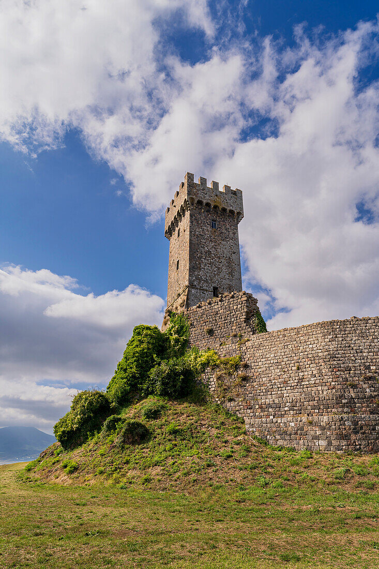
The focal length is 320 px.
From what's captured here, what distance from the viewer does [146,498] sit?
39.0 ft

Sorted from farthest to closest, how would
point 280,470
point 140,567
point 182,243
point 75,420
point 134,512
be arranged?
point 182,243
point 75,420
point 280,470
point 134,512
point 140,567

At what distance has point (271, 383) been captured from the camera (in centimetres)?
1669

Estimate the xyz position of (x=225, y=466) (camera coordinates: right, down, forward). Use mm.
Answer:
(1510, 7695, 13664)

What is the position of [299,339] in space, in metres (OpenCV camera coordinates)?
(5.73, 2.88, 16.88)

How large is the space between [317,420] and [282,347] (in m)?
3.95

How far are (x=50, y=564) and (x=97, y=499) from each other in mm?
5975

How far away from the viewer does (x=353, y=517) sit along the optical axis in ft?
30.5

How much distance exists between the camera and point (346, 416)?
46.2 ft

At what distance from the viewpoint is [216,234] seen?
31.1 m

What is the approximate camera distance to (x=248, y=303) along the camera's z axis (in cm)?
2031

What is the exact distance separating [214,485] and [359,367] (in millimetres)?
8367

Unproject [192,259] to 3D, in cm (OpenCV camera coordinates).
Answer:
(28, -224, 2877)

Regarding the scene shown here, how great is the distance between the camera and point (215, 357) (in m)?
19.7

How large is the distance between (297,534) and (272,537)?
694mm

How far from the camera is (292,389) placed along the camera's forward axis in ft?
51.8

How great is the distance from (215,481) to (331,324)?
9237 mm

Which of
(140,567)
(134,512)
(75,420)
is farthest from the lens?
(75,420)

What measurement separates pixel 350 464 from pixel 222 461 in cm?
509

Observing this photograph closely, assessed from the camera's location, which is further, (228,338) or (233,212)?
(233,212)

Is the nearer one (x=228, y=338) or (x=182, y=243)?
(x=228, y=338)

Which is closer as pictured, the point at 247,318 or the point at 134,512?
the point at 134,512

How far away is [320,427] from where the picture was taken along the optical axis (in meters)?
14.3
